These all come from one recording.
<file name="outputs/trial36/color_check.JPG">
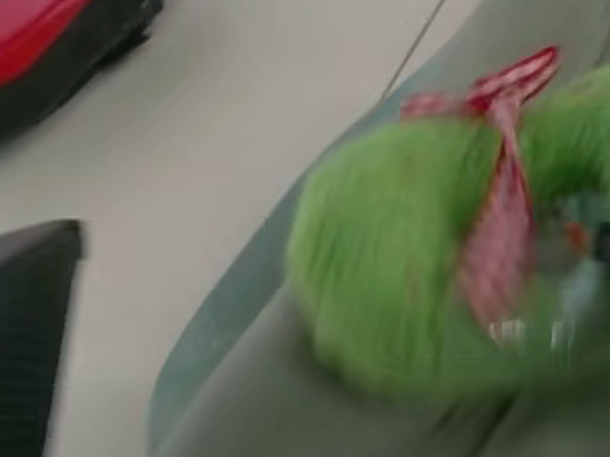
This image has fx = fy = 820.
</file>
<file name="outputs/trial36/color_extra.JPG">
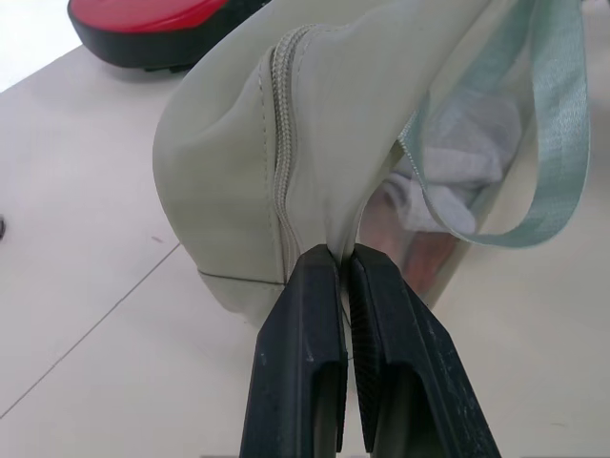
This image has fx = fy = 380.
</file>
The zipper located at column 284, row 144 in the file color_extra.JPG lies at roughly 4.2 inches from the camera.
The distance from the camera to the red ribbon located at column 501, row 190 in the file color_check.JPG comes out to 5.1 inches.
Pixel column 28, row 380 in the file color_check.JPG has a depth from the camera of 3.0 inches.
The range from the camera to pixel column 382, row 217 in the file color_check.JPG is 5.1 inches.
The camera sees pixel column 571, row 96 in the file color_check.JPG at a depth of 5.5 inches.
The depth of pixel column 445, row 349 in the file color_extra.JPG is 2.5 inches.
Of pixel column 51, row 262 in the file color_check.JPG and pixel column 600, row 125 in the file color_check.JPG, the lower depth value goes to pixel column 51, row 262 in the file color_check.JPG.
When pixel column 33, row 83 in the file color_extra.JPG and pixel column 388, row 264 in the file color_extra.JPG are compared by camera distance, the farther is pixel column 33, row 83 in the file color_extra.JPG.
